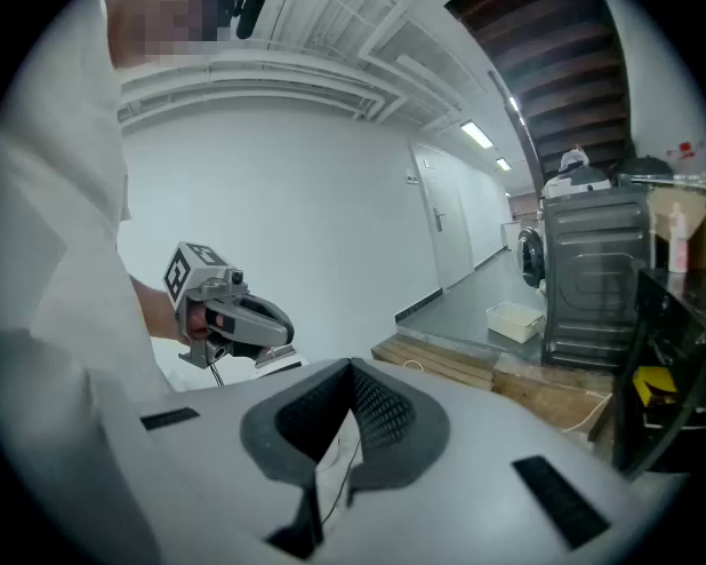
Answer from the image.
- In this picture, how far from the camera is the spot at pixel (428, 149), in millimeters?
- It's roughly 2096 millimeters from the lens.
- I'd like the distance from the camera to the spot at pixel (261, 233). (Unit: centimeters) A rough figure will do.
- 110 centimeters.
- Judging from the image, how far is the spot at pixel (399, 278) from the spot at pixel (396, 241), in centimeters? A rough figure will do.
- Approximately 38 centimeters.
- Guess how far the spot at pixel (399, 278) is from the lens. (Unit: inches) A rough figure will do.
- The spot at pixel (399, 278) sits about 68 inches away.
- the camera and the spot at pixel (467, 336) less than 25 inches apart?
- no
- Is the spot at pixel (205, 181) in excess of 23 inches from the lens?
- yes
